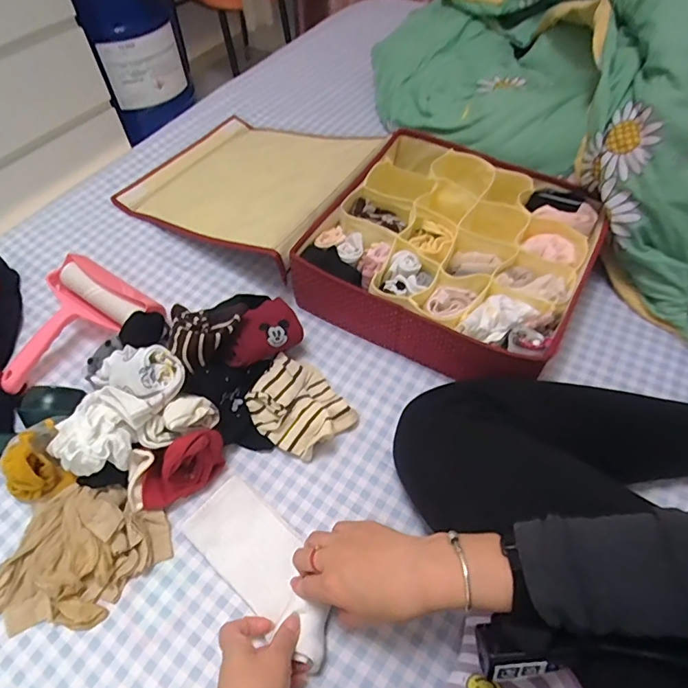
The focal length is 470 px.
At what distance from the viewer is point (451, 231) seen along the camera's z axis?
64.4 centimetres

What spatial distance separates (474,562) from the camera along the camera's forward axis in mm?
354

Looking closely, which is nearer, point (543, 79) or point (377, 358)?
point (377, 358)

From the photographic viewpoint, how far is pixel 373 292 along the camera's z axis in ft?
1.87

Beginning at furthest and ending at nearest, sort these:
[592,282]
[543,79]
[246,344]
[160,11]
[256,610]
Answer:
[160,11]
[543,79]
[592,282]
[246,344]
[256,610]

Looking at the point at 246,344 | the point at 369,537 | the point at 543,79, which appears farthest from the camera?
the point at 543,79

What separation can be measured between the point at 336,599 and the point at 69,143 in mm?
1601

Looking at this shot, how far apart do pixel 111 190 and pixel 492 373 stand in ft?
2.34

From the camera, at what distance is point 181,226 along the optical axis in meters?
0.75

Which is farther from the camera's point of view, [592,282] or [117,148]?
[117,148]

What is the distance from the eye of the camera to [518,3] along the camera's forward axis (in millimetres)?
828

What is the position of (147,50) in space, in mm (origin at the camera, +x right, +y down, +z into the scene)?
(-625, -933, 1493)

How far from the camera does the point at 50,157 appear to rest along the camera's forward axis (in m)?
1.44

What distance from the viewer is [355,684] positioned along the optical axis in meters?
0.43

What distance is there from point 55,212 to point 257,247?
421 mm

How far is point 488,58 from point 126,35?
1.27m

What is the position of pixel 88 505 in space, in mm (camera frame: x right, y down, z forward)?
(-257, 162, 472)

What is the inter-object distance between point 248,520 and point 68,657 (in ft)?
0.65

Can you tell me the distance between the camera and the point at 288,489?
528mm

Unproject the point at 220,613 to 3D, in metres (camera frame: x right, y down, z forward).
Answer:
(-0.120, 0.263, 0.458)

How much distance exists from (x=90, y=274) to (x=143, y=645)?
1.510 feet

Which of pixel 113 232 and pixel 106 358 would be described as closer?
pixel 106 358

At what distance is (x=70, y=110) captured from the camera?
1418 mm
